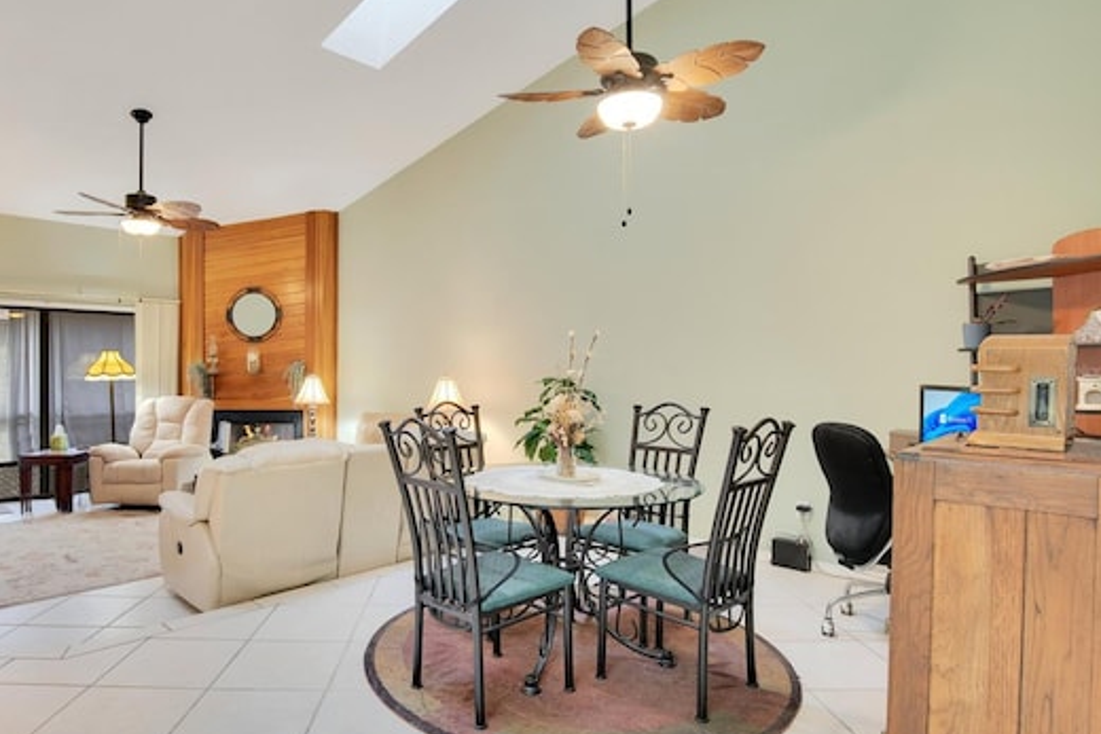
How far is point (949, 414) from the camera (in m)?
3.191
